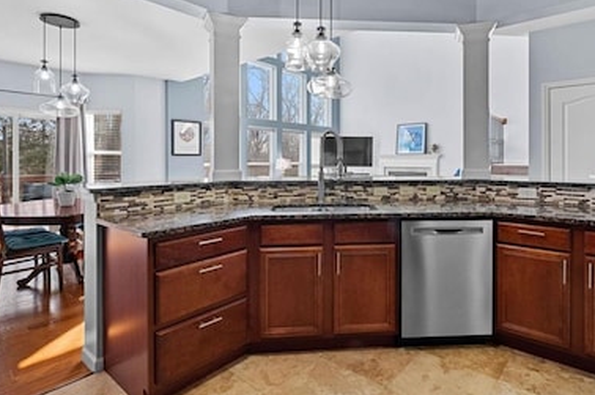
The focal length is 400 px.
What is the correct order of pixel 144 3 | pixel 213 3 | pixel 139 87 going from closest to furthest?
pixel 213 3 → pixel 144 3 → pixel 139 87

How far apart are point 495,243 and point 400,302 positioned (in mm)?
692

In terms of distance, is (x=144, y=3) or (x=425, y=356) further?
(x=144, y=3)

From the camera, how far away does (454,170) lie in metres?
6.47

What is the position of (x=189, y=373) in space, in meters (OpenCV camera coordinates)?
(-0.53, 0.88, 2.22)

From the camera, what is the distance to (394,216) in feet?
8.02

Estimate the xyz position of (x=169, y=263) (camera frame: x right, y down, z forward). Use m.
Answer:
(-0.61, 0.30, 2.06)

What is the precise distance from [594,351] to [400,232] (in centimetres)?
118

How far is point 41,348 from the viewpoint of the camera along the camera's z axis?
279 centimetres

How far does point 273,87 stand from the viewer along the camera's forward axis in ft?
24.9

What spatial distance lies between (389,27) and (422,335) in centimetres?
226

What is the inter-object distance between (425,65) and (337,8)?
172 inches

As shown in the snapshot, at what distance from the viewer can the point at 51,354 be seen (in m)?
2.70

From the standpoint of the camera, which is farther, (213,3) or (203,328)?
(213,3)

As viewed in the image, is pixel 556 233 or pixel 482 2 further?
pixel 482 2

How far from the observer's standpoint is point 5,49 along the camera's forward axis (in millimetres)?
4953

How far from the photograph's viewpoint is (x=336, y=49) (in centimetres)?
237

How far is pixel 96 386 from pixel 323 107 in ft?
22.8

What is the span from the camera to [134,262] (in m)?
2.08

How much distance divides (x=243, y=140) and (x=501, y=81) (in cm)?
425

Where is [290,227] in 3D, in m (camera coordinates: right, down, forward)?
(-0.03, 0.16, 2.45)

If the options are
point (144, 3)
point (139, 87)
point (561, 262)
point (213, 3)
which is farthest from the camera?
point (139, 87)

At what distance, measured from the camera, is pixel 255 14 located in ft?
9.52
